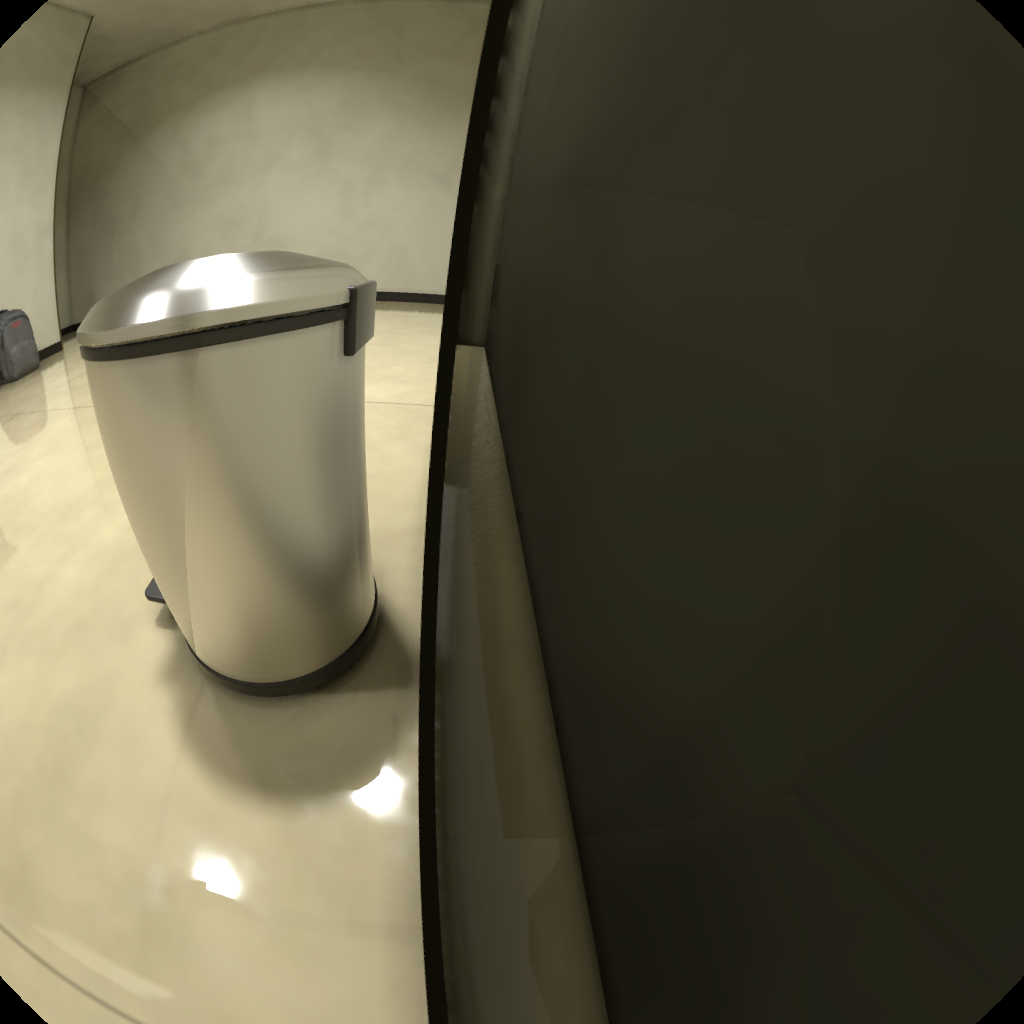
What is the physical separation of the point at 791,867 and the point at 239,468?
0.341 metres

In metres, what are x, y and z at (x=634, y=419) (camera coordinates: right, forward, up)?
(0.081, 0.262, 0.061)

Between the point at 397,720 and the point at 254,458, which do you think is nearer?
the point at 254,458

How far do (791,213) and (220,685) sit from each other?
0.565 meters

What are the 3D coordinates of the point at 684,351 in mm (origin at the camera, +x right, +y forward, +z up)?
(93, 200, 86)

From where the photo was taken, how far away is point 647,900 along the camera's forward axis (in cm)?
16.0

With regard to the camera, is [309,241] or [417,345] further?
[309,241]

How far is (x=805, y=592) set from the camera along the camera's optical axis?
0.380 feet

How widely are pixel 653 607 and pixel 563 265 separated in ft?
1.407

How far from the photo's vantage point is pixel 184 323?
0.157 metres

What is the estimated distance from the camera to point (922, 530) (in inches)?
2.84

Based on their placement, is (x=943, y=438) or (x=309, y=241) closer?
(x=943, y=438)

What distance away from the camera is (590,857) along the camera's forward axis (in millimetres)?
247

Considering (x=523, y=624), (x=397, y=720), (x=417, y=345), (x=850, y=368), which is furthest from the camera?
(x=417, y=345)

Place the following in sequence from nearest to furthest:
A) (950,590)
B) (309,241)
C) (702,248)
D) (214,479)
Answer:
1. (950,590)
2. (702,248)
3. (214,479)
4. (309,241)

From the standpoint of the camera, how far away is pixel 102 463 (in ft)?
1.998

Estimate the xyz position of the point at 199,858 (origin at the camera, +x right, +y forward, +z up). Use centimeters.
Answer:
(-26.4, 19.1, -29.3)

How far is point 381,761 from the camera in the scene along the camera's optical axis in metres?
0.322

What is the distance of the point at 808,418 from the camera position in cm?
11.7

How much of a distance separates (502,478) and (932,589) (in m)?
0.724

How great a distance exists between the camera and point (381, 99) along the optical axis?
5.986 ft

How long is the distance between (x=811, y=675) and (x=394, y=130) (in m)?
3.488

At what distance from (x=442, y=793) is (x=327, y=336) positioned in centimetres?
37.4
